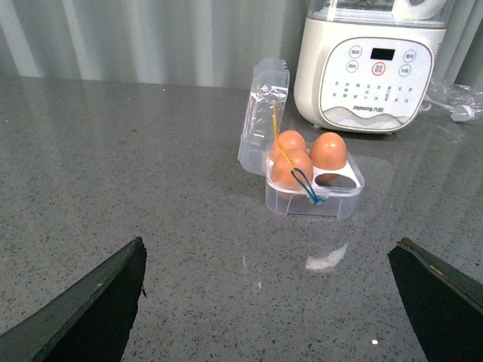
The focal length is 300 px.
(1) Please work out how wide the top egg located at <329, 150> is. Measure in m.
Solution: 0.040
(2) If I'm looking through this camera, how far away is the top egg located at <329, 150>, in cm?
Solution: 33.3
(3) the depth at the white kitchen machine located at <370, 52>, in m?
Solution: 0.418
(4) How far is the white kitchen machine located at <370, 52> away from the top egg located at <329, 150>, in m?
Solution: 0.189
